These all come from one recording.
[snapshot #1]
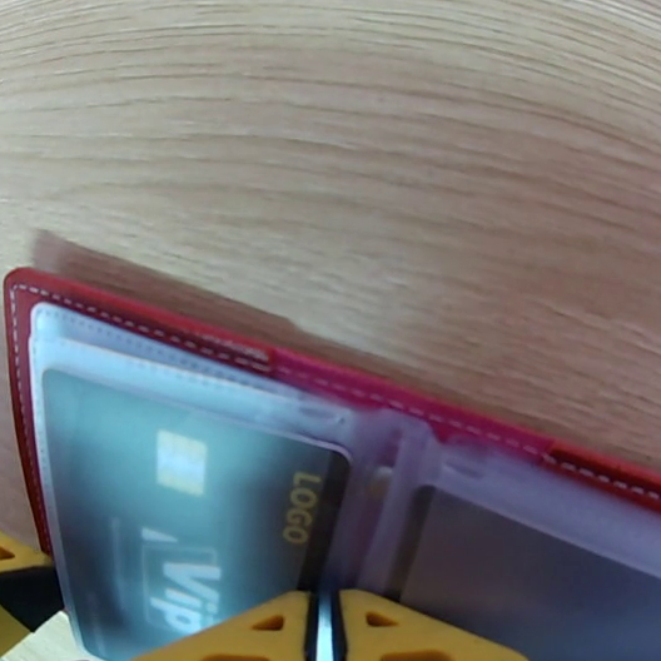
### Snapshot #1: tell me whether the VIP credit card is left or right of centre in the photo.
left

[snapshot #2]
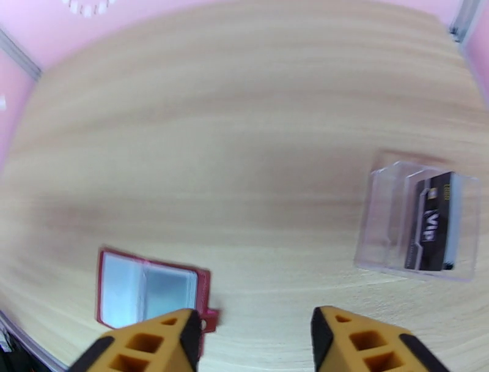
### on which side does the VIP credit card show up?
right

